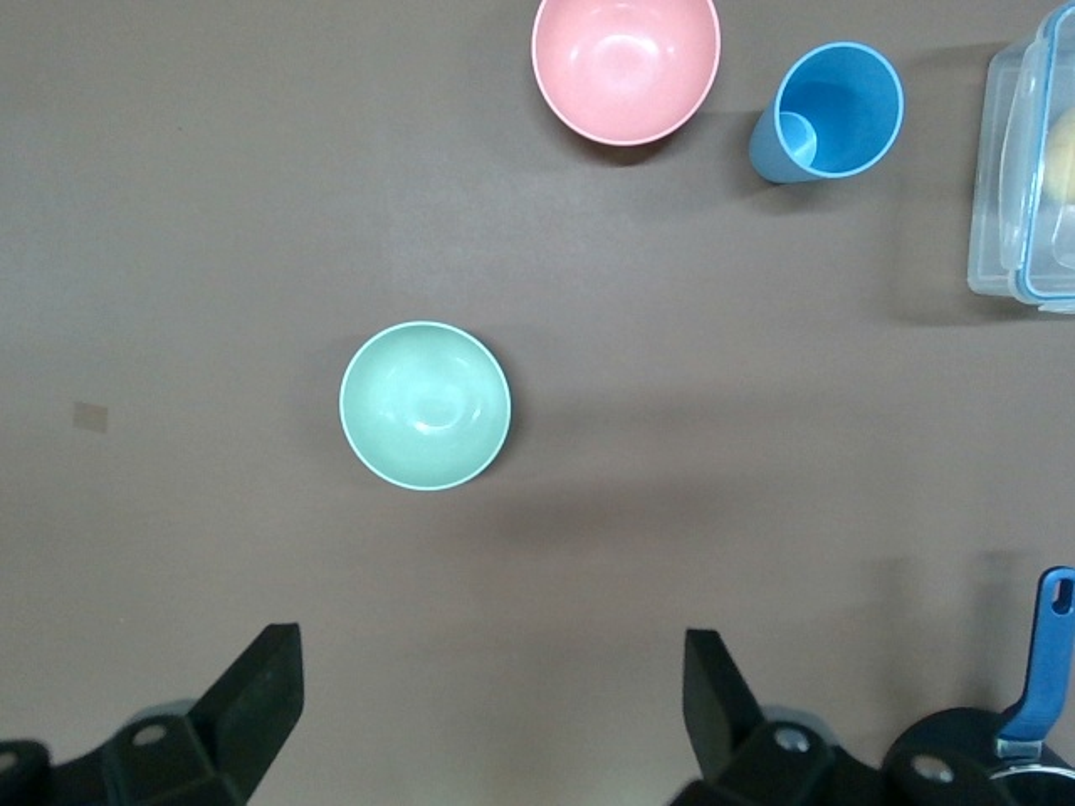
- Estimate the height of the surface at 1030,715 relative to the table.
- about 8 cm
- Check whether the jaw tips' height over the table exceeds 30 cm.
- yes
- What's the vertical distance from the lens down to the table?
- about 55 cm
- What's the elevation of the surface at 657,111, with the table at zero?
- about 2 cm
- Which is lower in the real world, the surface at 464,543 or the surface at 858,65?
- the surface at 464,543
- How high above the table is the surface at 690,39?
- about 3 cm
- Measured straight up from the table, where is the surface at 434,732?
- about 0 cm
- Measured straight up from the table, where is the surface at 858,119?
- about 7 cm
